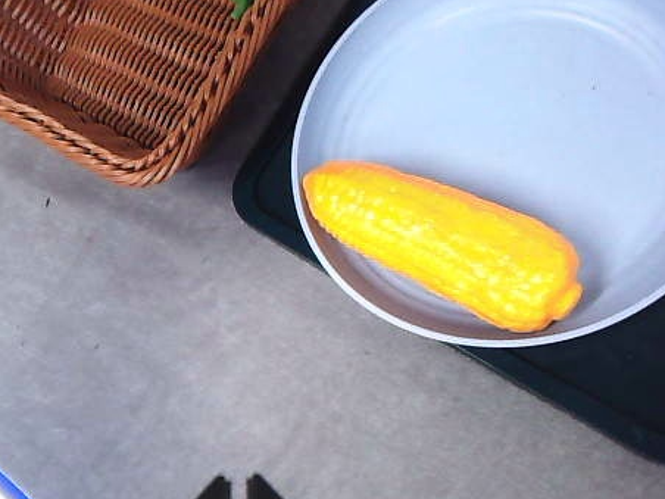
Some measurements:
Is the corn small enough across to fit a 2 cm opening? Reply YES or NO.
NO.
Of the corn and the light-blue plate, which has the smaller depth? Use a full sentence.
Checking the corn against the light-blue plate, the one with less depth is the corn.
The brown wicker basket located at (x=122, y=59) and the flat black tray located at (x=623, y=381): distance in centimetres? Use a full sentence.
The distance of the brown wicker basket from the flat black tray is about 33.7 cm.
How far away from the viewer does the brown wicker basket sit in centimetres? Use a full sentence.
The distance from the camera to the brown wicker basket is 42.3 cm.
Okay, and how long is the corn in centimetres? Use a full sentence.
End to end, the corn spans about 13.6 cm.
